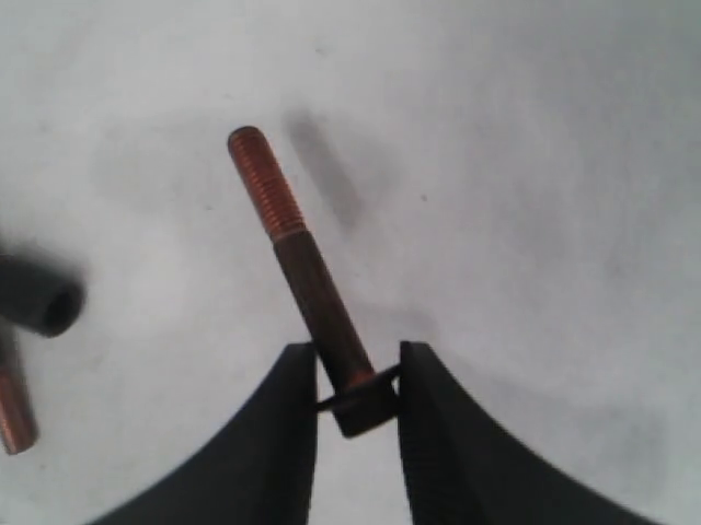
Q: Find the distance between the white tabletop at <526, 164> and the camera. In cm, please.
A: 13.3 cm.
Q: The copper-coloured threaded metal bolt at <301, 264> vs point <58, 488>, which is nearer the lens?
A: The copper-coloured threaded metal bolt at <301, 264>.
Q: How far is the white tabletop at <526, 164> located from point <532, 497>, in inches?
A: 3.4 in.
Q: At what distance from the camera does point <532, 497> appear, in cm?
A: 6.3 cm.
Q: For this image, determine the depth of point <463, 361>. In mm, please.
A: 144 mm.
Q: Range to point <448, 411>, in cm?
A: 8.6 cm.
